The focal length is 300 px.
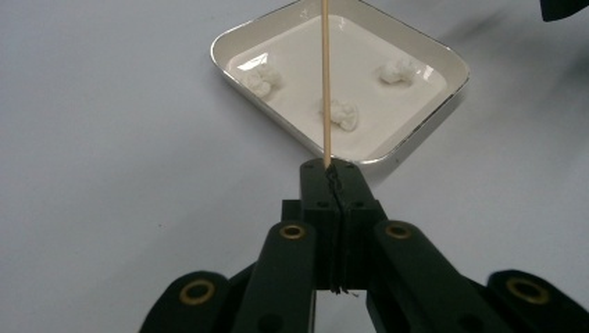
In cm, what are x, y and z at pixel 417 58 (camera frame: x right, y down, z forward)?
(10.3, -8.8, 24.7)

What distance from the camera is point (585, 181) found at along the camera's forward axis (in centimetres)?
19.0

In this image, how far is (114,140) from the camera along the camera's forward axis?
0.593 feet

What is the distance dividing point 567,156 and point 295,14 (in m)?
0.23

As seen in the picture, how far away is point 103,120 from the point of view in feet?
0.62

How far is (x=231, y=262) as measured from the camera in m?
0.14

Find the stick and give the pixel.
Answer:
[324,83]

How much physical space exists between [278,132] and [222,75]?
0.187ft

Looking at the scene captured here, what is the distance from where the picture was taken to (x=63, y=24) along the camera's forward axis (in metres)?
0.24

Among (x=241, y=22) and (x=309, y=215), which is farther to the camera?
(x=241, y=22)

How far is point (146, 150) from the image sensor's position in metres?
0.18

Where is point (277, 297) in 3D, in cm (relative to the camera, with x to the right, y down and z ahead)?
(-0.3, 2.1, 4.8)

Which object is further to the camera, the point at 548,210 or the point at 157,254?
the point at 548,210

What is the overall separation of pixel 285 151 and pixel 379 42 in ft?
0.48

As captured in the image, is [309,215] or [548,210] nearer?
[309,215]

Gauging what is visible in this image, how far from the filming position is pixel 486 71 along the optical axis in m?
0.25

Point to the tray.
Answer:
(417,131)

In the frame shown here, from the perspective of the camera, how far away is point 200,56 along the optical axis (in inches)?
9.15

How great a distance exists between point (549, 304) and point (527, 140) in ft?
0.67
